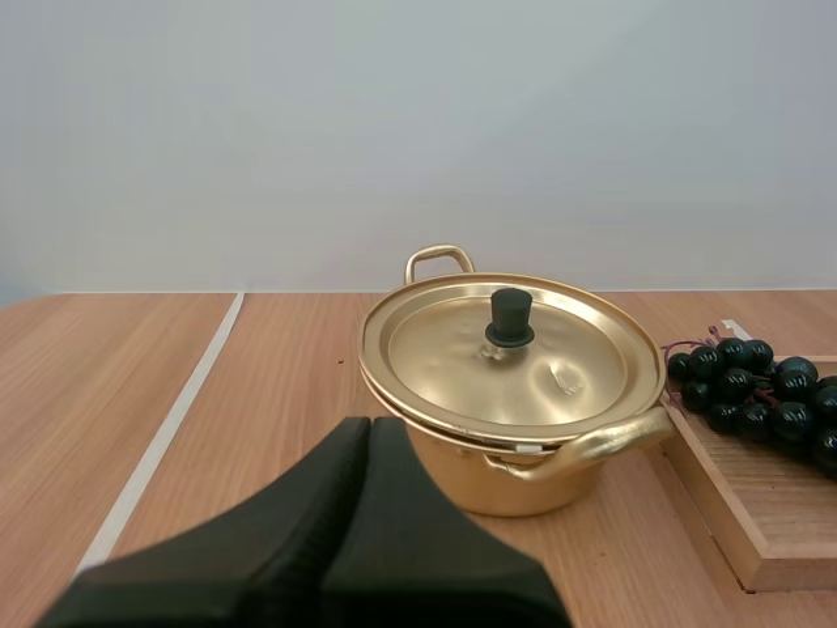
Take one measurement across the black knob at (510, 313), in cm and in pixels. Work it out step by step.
Physical size ≈ 3.2 cm
Edges: (510, 288), (510, 347)
Size in the image = 347 − 288 = 59 px
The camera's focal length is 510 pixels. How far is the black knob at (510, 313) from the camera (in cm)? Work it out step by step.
Depth = focal length × physical size ÷ size in the image = 510 × 3.2 ÷ 59 = 27.7 cm
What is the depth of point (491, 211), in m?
0.460
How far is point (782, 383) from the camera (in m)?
0.296
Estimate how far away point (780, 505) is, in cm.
27.0
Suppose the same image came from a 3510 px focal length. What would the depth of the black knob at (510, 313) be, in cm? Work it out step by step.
Depth = focal length × physical size ÷ size in the image = 3510 × 3.2 ÷ 59 = 190.4 cm
